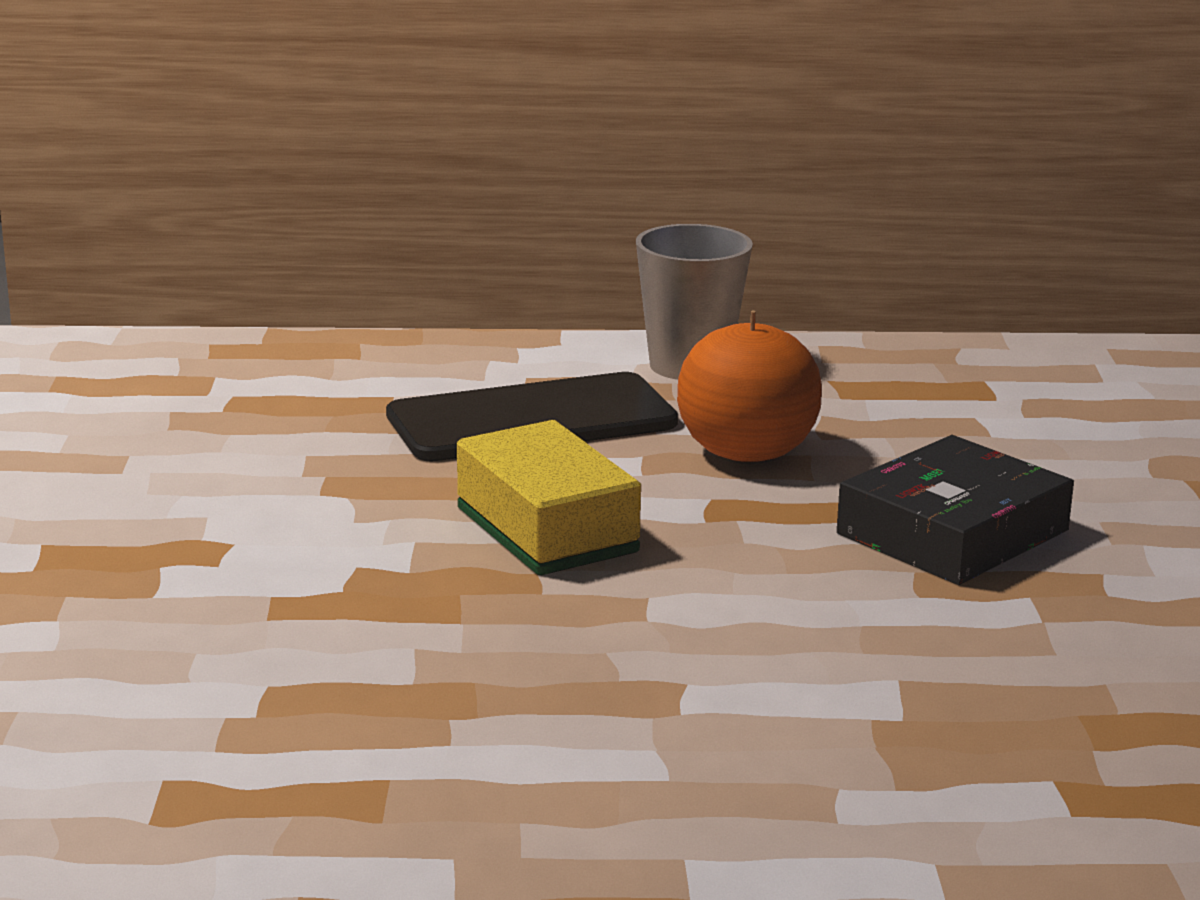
Query: How much more remote from the camera is the cup @ (689, 287) than the box @ (954, 508)?
Result: about 19 cm
Query: Find the depth of the sponge @ (548, 496).
Result: about 103 cm
Query: Looking at this photo, what's the depth of the phone @ (532, 403)?
Result: about 121 cm
Query: Which one is closer up, pixel (954, 418) or pixel (466, 12)?
Result: pixel (954, 418)
Query: closer one? pixel (1110, 201) / pixel (567, 418)
Result: pixel (567, 418)
Query: What's the depth to pixel (980, 549)?
Result: about 104 cm
Query: Pixel (205, 202) — depth?
Result: about 162 cm
Query: Estimate the camera's range to pixel (1029, 471).
Result: about 109 cm
